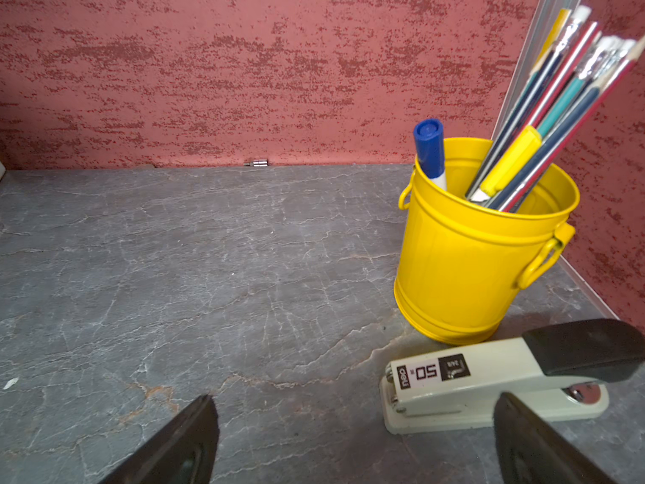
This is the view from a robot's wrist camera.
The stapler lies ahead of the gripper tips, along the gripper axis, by 5.0 cm.
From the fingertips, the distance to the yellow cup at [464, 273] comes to 11.5 cm.
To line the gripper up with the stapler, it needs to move 7.0 cm right.
